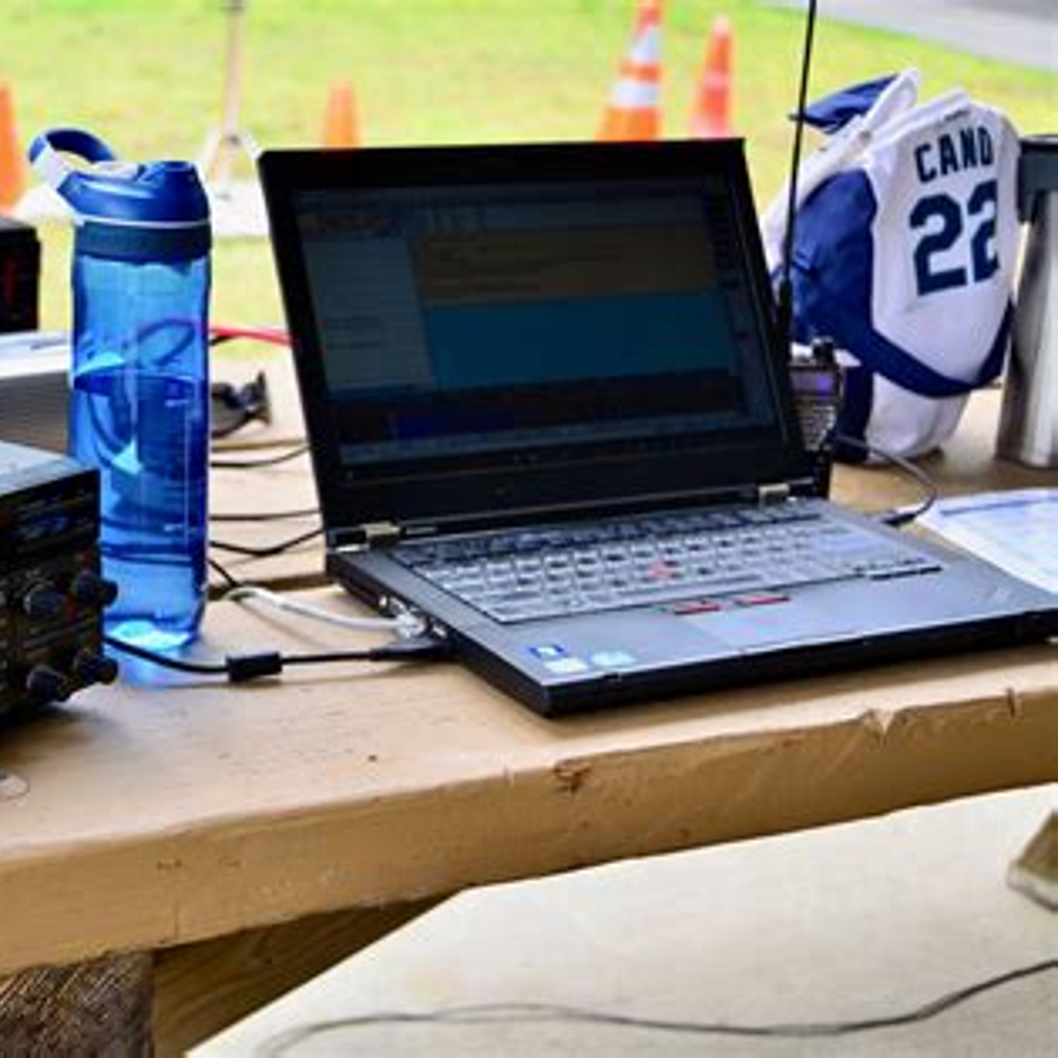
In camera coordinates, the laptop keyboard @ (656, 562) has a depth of 1.79 metres.
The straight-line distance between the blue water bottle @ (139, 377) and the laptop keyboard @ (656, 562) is 0.30 metres.
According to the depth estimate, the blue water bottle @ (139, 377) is 1.70 metres from the camera.
